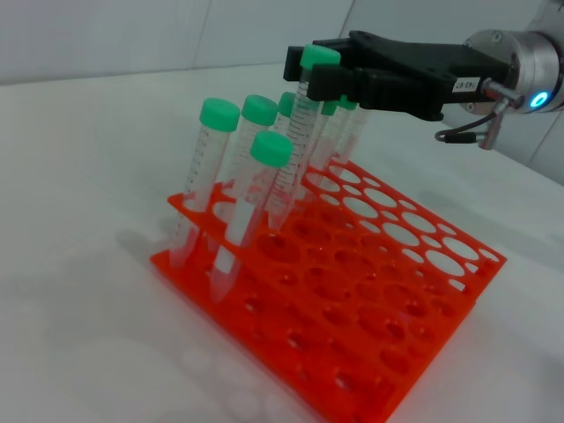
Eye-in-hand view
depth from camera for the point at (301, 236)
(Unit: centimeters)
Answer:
34.6
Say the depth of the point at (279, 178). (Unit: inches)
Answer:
12.6
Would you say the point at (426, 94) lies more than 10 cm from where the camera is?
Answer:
yes
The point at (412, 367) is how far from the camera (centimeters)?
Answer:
28.1
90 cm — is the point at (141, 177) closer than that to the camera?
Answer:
yes
